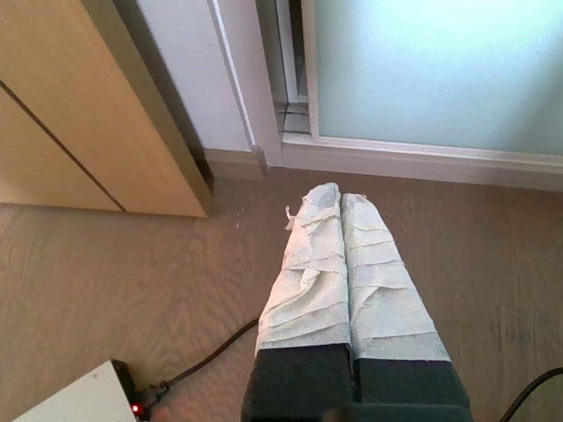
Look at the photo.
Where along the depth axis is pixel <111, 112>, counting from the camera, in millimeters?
I'd say 514mm.
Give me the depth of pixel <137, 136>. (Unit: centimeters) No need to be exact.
56cm or so.
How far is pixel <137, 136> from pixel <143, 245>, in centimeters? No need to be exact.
I'd say 29cm.
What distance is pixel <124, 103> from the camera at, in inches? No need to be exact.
Its depth is about 20in.
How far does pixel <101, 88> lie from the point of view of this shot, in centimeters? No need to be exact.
Depth: 48cm.
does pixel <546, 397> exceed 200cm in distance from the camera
nope
